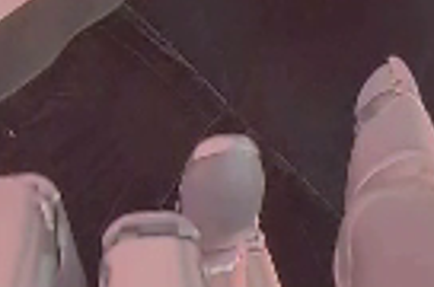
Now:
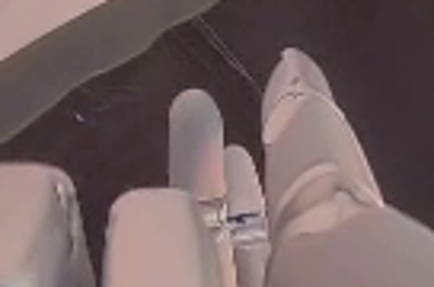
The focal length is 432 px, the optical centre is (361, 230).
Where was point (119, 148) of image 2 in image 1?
[57, 156]
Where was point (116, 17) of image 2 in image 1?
[14, 35]
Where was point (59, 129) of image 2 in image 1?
out of view
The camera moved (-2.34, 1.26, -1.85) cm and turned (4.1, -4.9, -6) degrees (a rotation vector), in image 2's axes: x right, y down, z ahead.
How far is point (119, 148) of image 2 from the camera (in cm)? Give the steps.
Match in image 1: (57, 156)
Lens distortion: too large to triangulate
Depth by eye ≈ 72.5 cm
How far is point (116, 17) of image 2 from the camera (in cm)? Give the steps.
Match in image 1: (14, 35)
Lens distortion: too large to triangulate
Depth by eye ≈ 25.9 cm
